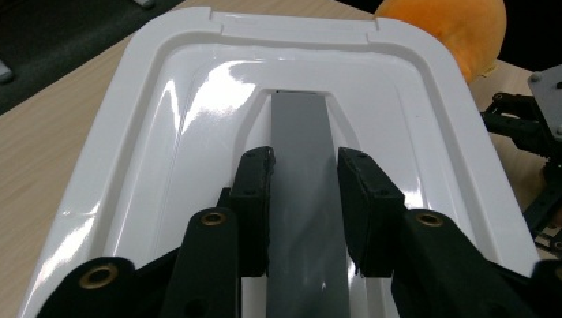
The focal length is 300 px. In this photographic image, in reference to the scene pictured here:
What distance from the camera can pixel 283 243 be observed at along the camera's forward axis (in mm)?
90

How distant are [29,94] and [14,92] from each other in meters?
0.072

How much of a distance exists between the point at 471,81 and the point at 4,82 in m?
1.713

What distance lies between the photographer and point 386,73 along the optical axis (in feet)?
0.525

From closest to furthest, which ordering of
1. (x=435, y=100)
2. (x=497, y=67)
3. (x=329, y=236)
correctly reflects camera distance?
(x=329, y=236)
(x=435, y=100)
(x=497, y=67)

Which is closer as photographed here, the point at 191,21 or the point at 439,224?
the point at 439,224

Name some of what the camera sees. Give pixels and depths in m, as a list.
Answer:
- grey handle (304, 164): 0.107 m

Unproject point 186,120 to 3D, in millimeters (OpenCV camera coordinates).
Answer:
(-42, -17, 131)

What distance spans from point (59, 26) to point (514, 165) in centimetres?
194.1

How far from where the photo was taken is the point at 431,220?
0.072 metres

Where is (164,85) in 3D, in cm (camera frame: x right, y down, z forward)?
(-5.7, -3.6, 14.4)

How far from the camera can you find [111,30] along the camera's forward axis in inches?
57.91

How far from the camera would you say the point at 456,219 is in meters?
0.107

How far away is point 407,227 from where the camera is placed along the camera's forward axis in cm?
6.9

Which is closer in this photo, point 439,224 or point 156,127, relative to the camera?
point 439,224

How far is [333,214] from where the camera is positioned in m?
0.096

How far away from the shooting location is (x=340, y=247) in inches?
3.61

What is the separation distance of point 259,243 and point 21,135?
378 mm
